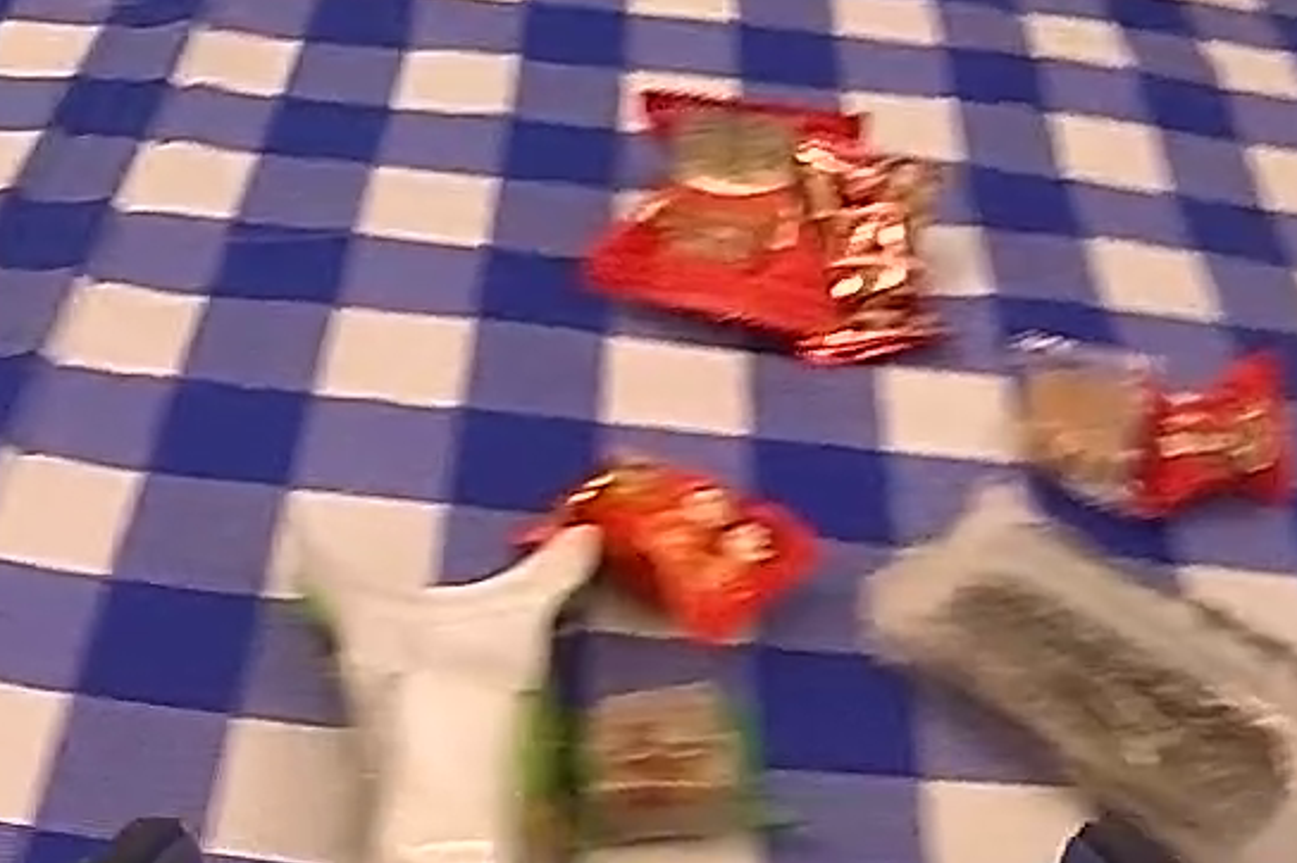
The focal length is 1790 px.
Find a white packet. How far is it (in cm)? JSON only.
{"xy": [449, 821], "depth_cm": 24.1}
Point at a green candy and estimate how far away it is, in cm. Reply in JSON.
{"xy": [663, 768], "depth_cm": 26.2}
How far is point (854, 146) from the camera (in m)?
0.39
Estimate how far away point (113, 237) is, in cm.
37.0
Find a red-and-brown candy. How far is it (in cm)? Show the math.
Position in the image: (1159, 435)
Edges: (1147, 521), (1156, 373)
Size in pixels = √((1156 - 1147)² + (521 - 373)²) = 148 px
Actual size ≈ 2.9 cm
Depth = focal length · actual size / size in pixels = 1790 · 2.9 / 148 = 35.1 cm
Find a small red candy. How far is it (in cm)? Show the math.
Position in the image: (697, 547)
Edges: (601, 474), (774, 605)
Size in pixels = √((774 - 601)² + (605 - 474)²) = 217 px
Actual size ≈ 3.7 cm
Depth = focal length · actual size / size in pixels = 1790 · 3.7 / 217 = 30.5 cm
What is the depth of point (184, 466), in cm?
32.0
